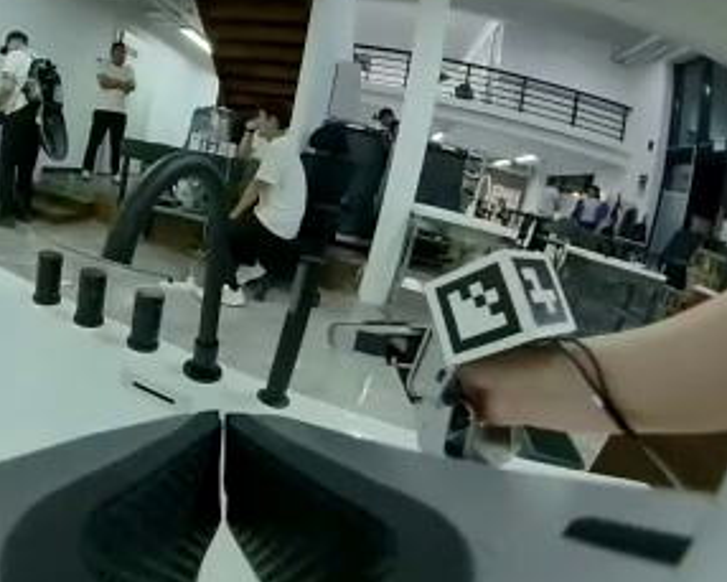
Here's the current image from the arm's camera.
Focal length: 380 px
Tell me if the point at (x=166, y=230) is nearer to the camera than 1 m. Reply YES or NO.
NO
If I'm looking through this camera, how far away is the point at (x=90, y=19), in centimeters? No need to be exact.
Approximately 290 cm.
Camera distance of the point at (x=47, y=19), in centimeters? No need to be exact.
234 cm.
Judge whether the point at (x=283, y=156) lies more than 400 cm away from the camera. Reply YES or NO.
NO
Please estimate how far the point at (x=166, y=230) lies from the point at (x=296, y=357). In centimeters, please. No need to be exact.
About 298 cm, straight-line.
